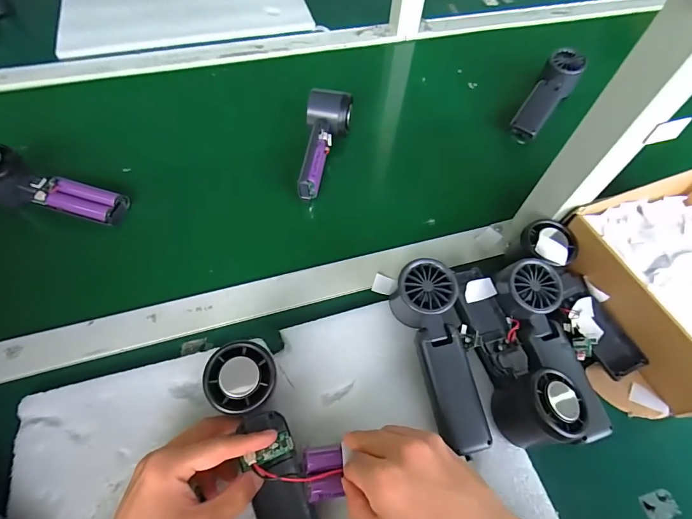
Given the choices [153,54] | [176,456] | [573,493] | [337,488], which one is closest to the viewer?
[176,456]

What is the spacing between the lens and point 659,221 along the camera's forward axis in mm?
415

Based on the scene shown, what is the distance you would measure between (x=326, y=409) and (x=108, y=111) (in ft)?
1.803

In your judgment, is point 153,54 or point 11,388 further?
point 153,54

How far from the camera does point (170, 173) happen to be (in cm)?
66.7

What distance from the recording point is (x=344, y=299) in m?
0.403

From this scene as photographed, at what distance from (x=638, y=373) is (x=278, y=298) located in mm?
364

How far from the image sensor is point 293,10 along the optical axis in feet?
2.186

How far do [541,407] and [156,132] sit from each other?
0.654 metres

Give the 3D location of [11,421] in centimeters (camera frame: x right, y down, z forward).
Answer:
(-27.6, 13.4, 31.2)

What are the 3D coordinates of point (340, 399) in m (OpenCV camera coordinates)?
(-0.005, 0.126, 0.343)

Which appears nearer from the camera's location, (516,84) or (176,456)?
(176,456)

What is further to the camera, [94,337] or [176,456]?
[94,337]

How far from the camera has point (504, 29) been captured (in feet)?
2.122

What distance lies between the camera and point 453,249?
0.430 metres

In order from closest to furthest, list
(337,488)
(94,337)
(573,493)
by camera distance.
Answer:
(337,488) → (573,493) → (94,337)

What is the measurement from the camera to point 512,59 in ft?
2.198

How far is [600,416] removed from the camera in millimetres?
333

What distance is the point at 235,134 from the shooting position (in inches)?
27.35

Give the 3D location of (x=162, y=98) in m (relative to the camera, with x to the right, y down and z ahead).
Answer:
(-0.293, -0.257, 0.605)

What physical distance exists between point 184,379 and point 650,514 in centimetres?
41.4

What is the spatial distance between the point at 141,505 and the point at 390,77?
28.91 inches

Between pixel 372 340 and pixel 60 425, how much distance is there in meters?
0.276
